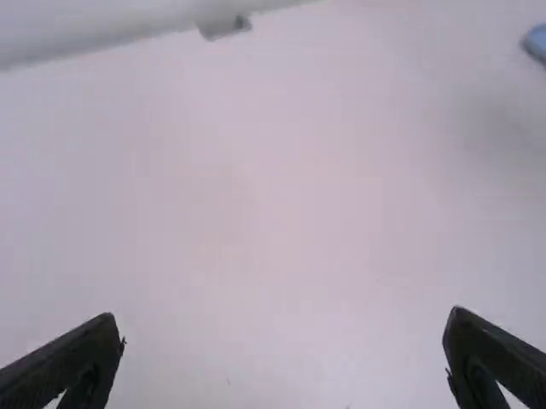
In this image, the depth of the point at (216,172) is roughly 31 cm.
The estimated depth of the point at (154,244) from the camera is 27 cm.
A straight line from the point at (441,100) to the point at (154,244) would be 36 cm long.
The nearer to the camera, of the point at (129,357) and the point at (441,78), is the point at (129,357).
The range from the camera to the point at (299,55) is 42 cm.
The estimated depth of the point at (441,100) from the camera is 40 cm.
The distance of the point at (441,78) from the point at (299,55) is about 18 cm.
